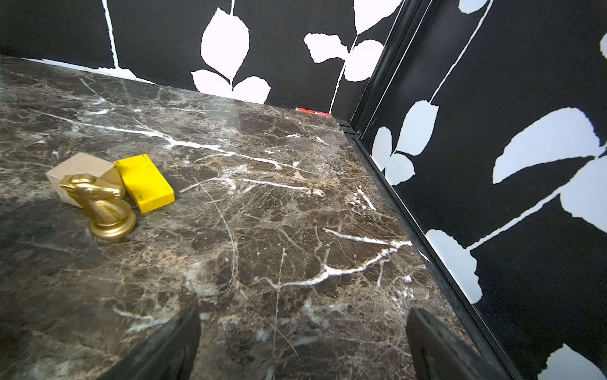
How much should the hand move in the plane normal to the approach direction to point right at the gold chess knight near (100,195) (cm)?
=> 14.1 to the left, 2.2 up
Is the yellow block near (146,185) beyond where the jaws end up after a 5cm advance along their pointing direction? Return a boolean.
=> true
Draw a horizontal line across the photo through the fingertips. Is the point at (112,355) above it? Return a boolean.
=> false
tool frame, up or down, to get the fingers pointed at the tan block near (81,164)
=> up
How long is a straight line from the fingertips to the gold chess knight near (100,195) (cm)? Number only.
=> 15.8
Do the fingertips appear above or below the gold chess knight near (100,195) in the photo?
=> below
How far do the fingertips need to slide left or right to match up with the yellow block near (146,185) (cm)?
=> 14.2 to the left
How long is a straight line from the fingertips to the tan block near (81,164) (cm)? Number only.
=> 20.8
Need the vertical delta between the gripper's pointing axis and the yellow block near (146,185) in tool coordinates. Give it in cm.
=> 0.9 up
